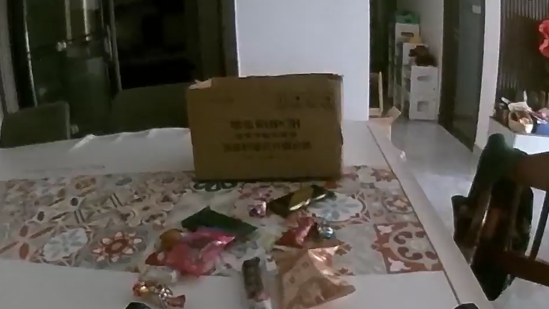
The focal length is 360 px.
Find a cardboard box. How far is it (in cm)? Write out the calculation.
Position in the image: (260, 125)
Endpoints: (190, 128), (340, 125)
Size in pixels = √((340 - 190)² + (128 - 125)²) = 150 px
Physical size ≈ 22.5 cm
Distance = focal length × physical size / size in pixels = 360 × 22.5 / 150 = 54.0 cm
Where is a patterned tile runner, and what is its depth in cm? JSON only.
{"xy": [87, 219], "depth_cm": 45.9}
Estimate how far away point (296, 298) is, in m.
0.296
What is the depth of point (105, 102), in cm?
169.6
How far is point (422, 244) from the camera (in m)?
0.391
